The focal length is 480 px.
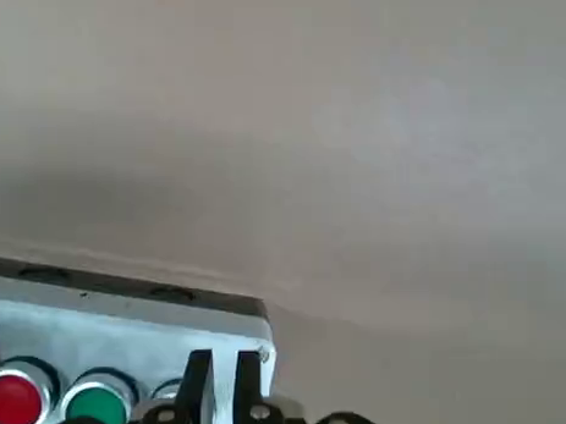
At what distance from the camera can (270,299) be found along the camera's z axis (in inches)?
10.41

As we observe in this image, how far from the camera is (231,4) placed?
0.813ft

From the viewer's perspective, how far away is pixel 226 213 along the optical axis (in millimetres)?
258

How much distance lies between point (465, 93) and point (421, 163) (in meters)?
0.045

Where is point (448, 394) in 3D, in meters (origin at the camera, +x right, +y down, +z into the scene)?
(0.095, 0.105, 0.280)

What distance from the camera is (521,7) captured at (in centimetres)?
26.4

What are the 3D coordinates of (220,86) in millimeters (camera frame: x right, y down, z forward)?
(-34, -68, 251)

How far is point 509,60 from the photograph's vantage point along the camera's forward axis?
0.874 ft

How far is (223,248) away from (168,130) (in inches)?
2.79

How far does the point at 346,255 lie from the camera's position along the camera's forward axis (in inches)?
10.50

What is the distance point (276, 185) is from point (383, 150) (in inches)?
2.42

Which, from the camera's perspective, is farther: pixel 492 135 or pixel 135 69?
pixel 492 135

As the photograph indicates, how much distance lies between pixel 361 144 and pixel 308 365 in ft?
0.419

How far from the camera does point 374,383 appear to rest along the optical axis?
0.275m

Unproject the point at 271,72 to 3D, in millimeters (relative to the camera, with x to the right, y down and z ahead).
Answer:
(-6, -75, 253)

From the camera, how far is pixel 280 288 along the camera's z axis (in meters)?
0.265

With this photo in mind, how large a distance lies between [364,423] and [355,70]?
19.8 cm

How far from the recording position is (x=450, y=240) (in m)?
0.272

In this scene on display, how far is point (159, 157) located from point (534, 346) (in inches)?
9.45
